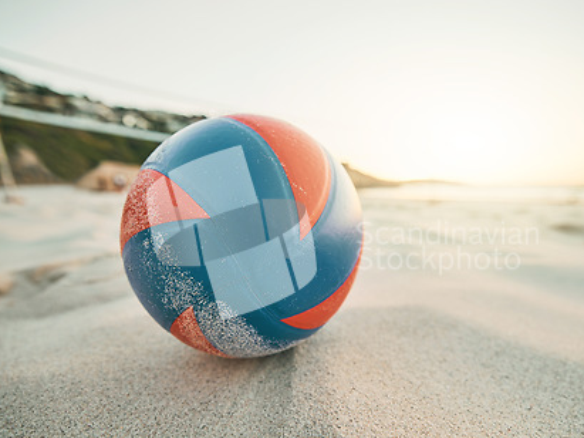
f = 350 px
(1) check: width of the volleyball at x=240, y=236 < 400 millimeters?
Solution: Yep.
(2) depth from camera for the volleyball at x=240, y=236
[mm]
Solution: 292 millimeters.
